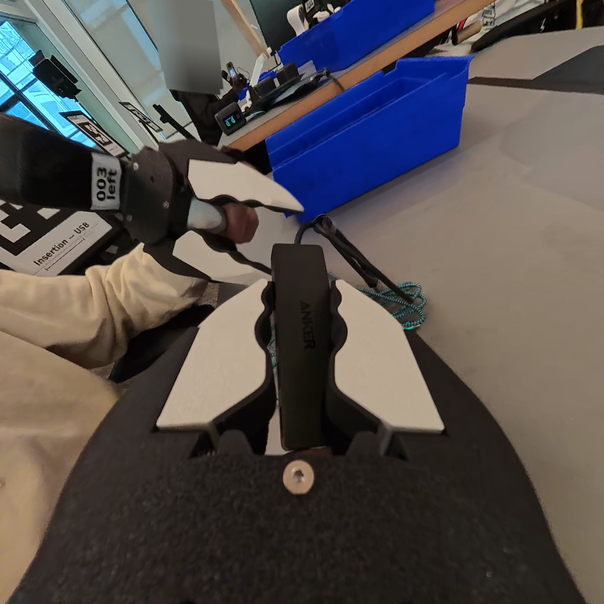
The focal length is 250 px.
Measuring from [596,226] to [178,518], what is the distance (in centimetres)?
33.8

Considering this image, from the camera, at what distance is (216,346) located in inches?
3.33

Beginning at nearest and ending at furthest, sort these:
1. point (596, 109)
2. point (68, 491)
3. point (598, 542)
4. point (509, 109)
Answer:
point (68, 491), point (598, 542), point (596, 109), point (509, 109)

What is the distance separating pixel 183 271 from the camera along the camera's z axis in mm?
205

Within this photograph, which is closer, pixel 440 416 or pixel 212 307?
pixel 440 416

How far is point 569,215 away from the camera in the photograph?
0.765ft

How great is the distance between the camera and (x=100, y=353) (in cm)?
41.1

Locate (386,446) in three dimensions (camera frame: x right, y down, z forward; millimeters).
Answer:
(22, 37, 64)

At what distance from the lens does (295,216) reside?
465 millimetres

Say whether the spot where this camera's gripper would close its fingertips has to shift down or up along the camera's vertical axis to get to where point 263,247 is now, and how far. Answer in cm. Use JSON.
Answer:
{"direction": "up", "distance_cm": 8.6}

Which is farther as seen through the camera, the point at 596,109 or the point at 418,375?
the point at 596,109

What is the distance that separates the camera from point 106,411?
0.361 metres

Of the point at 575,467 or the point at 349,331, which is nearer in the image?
the point at 349,331

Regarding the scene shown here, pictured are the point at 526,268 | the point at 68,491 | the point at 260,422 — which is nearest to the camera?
the point at 68,491

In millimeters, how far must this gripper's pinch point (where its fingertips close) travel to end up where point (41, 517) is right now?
341

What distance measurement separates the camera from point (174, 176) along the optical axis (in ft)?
0.630

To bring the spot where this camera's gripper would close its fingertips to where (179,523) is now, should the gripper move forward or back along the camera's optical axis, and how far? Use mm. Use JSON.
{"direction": "back", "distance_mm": 100}

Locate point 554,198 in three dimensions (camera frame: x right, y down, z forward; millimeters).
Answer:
(251, -103, 252)

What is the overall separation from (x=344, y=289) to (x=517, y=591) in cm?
9.3

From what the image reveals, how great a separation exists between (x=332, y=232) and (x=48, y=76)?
410.6 centimetres

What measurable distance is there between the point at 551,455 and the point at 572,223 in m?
0.204

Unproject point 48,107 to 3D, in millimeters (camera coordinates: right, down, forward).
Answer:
(-3446, -2650, 3446)

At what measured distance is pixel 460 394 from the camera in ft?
0.230

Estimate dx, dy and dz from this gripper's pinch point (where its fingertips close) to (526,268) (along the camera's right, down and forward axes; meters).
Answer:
(0.195, -0.019, 0.076)

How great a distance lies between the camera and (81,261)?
1.938 feet

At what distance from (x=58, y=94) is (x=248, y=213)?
13.139ft

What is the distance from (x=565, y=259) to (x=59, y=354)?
1.996ft
